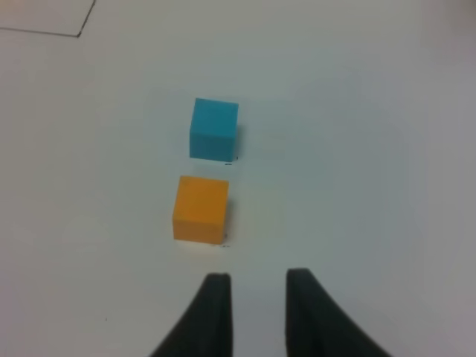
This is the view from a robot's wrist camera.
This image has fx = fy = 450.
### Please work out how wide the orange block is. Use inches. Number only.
1.6

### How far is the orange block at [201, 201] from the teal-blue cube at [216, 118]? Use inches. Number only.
3.4

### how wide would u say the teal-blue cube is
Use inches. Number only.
1.6

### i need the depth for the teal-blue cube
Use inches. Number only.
15.8

